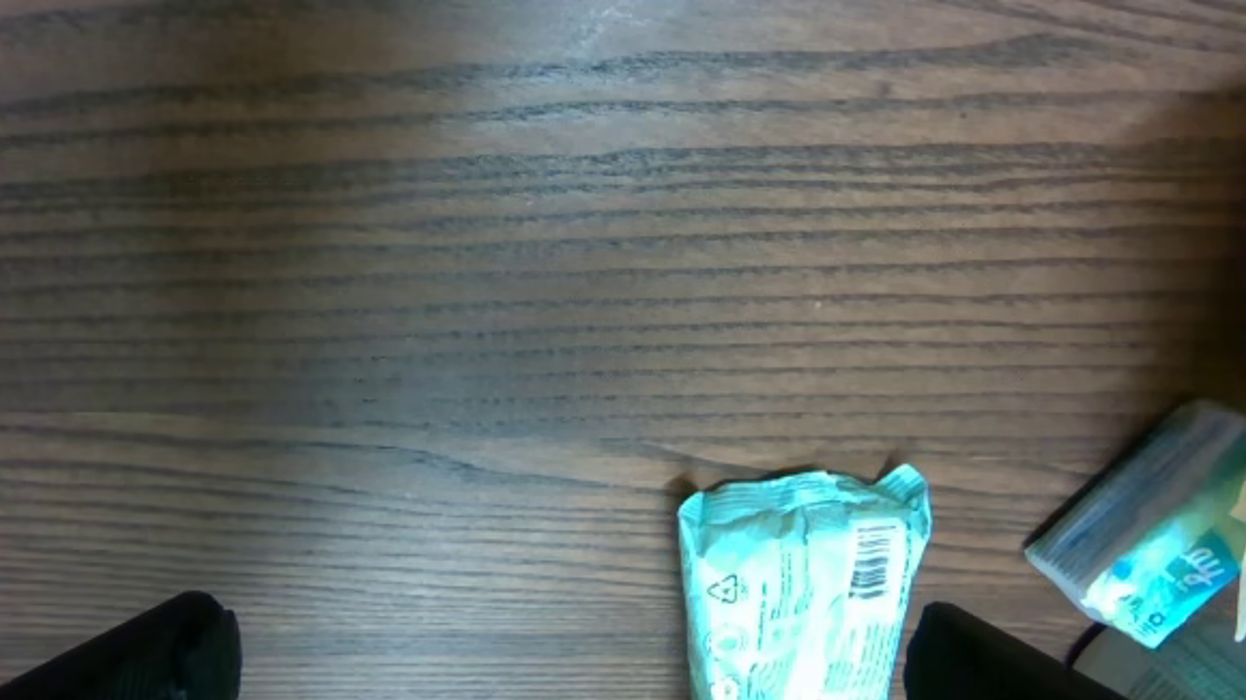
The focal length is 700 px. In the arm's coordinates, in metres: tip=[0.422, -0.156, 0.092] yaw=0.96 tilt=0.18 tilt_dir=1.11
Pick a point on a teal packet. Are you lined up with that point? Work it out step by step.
Teal packet: pixel (1141, 550)
Going straight down, the gripper lands at: (495, 363)
Error right in the image ≈ 0.199 m
Error up in the image ≈ -0.065 m
Image right, in the arm's axes = (cos(yaw), sin(yaw)) = (cos(0.96), sin(0.96)) = (0.574, 0.819)
Image up, in the arm's axes = (-sin(yaw), cos(yaw)) = (-0.819, 0.574)
Move = error right · image right + error up · image up = 0.199 · (0.574, 0.819) + (-0.065) · (-0.819, 0.574) = (0.167, 0.126) m
Target = tip + move = (0.422, -0.156) + (0.167, 0.126) = (0.589, -0.030) m
Distance to move = √(0.167² + 0.126²) = 0.209 m
Lined up (within 0.02 m)? 0.209 ≥ 0.02, so no
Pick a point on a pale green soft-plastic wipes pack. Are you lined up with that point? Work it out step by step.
Pale green soft-plastic wipes pack: pixel (802, 544)
Going straight down, the gripper lands at: (495, 363)
Error right in the image ≈ 0.085 m
Error up in the image ≈ -0.053 m
Image right, in the arm's axes = (cos(yaw), sin(yaw)) = (cos(0.96), sin(0.96)) = (0.574, 0.819)
Image up, in the arm's axes = (-sin(yaw), cos(yaw)) = (-0.819, 0.574)
Move = error right · image right + error up · image up = 0.085 · (0.574, 0.819) + (-0.053) · (-0.819, 0.574) = (0.092, 0.039) m
Target = tip + move = (0.422, -0.156) + (0.092, 0.039) = (0.514, -0.117) m
Distance to move = √(0.092² + 0.039²) = 0.100 m
Lined up (within 0.02 m)? 0.100 ≥ 0.02, so no
